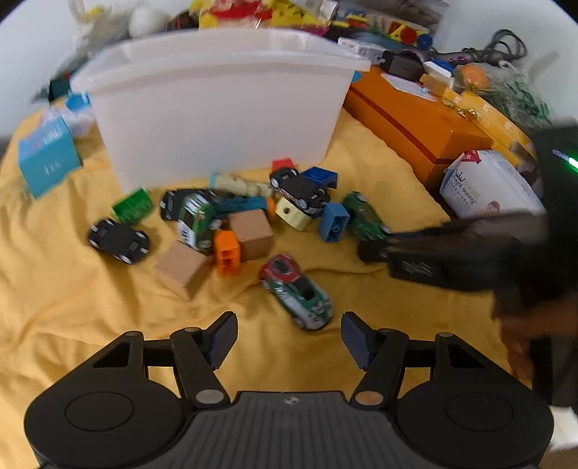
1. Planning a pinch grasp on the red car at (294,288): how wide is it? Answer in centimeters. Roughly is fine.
~3 cm
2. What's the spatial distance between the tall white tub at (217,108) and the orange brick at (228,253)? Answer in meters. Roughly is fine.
~0.13 m
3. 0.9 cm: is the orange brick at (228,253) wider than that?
yep
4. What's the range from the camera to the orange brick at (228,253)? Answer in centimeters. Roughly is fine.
~20 cm
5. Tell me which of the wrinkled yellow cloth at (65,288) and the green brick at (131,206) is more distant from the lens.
the green brick
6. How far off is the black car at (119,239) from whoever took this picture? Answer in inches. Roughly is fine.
~8 in
